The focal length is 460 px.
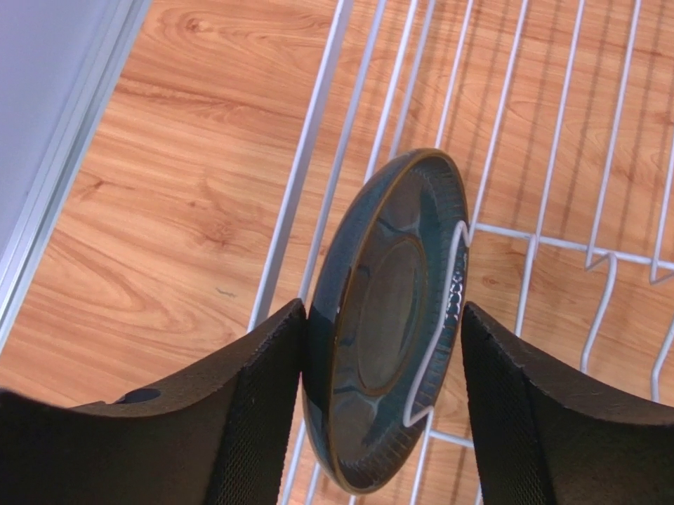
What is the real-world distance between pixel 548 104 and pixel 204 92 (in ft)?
0.71

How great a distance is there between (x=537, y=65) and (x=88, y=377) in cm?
33.4

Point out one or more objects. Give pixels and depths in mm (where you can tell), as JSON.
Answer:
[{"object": "dark teal-grey plate", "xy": [388, 315], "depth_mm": 180}, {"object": "upright divider", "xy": [446, 315]}]

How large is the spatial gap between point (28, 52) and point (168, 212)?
6.80 inches

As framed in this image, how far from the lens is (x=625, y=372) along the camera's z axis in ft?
0.75

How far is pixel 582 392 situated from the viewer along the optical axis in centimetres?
7.3

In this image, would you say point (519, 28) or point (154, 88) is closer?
point (519, 28)

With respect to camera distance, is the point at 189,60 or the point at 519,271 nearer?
the point at 519,271

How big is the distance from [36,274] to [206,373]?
11.00 inches

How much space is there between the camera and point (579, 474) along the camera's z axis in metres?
0.06

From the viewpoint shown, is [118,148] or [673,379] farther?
[118,148]

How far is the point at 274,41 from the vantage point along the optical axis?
30.4 cm

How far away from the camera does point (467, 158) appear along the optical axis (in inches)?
10.41

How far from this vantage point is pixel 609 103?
0.25 m

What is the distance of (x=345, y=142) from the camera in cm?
28.1

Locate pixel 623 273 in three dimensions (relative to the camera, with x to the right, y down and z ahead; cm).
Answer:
(15.8, 1.2, 23.6)

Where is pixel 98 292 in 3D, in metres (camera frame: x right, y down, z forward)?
(-0.149, 0.025, 0.302)

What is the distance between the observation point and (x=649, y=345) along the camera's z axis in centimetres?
22.7
